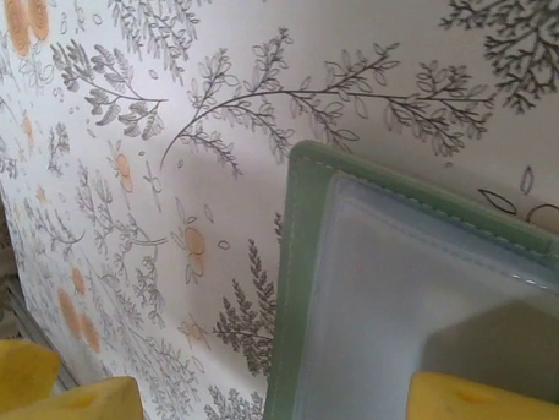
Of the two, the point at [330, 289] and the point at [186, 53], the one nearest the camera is the point at [330, 289].
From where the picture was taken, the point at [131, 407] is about 3.4 in away.
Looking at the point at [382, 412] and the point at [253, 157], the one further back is the point at [253, 157].
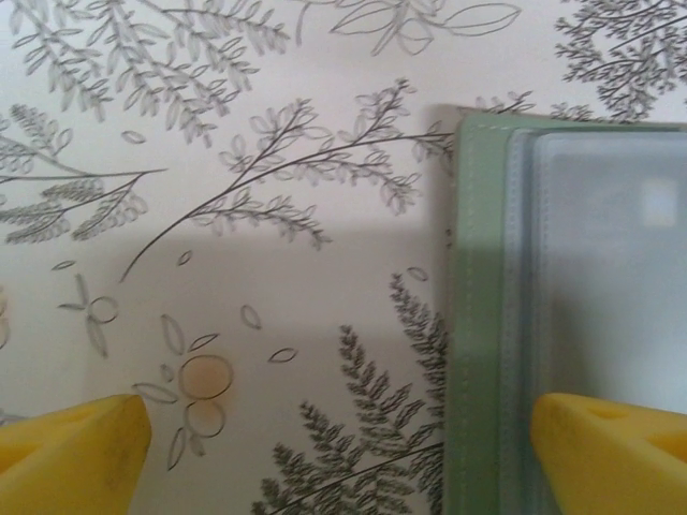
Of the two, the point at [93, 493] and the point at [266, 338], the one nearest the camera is the point at [93, 493].
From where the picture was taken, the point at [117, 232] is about 4.1 in away.
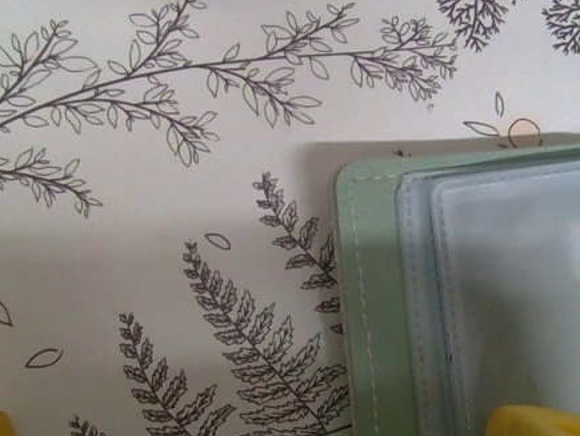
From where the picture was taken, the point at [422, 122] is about 4.3 in away.
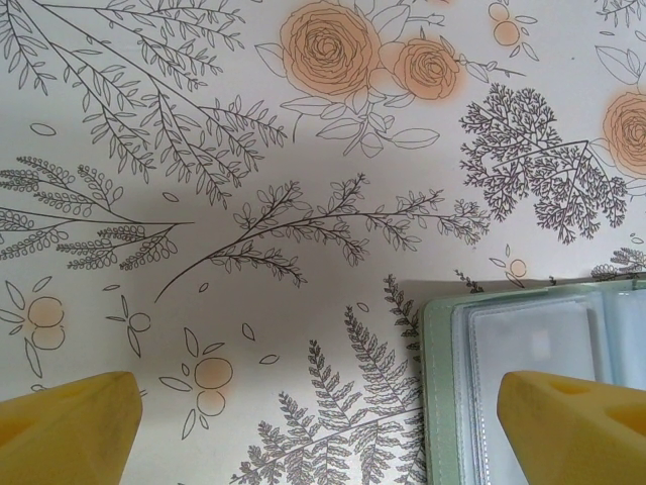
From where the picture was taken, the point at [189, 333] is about 5.3 in away.
